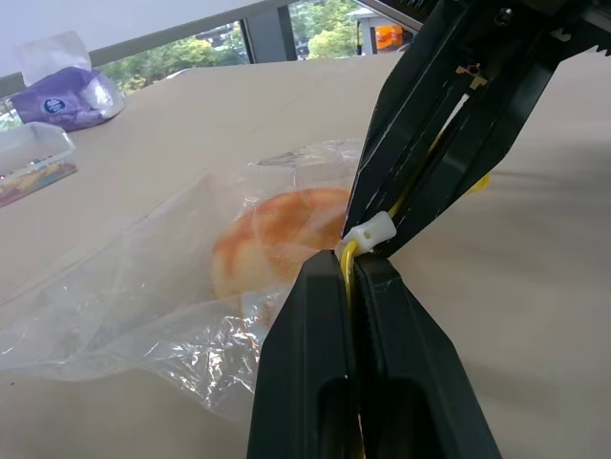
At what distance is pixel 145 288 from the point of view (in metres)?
0.188

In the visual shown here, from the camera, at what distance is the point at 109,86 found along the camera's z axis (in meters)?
0.519

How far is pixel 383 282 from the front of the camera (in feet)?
0.248

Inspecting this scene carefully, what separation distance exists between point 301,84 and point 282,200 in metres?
0.354

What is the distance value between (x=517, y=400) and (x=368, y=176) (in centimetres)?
8.8

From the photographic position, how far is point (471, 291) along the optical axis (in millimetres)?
152

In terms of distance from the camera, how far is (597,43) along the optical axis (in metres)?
0.099

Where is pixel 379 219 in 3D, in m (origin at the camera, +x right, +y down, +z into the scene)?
(0.018, -0.004, 0.091)

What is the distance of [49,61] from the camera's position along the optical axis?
0.487 meters

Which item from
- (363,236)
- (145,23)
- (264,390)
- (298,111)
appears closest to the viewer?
(264,390)

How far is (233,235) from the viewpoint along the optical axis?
16.1 cm

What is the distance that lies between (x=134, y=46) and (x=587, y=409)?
2.864 ft

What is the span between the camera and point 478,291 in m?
0.152

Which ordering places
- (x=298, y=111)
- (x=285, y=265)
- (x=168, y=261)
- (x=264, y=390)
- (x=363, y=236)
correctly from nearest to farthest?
1. (x=264, y=390)
2. (x=363, y=236)
3. (x=285, y=265)
4. (x=168, y=261)
5. (x=298, y=111)

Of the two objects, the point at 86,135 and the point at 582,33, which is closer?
the point at 582,33

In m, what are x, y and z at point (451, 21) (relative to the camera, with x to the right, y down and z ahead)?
(0.040, -0.058, 0.102)

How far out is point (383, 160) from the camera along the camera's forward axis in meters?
0.103

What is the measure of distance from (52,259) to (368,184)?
0.220m

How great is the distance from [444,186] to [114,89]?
1.844ft

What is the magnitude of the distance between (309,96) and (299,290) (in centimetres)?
39.1

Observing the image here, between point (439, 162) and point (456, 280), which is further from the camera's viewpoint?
point (456, 280)

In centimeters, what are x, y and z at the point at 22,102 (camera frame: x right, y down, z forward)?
(-35.1, -16.6, 46.7)

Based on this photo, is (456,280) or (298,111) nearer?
(456,280)
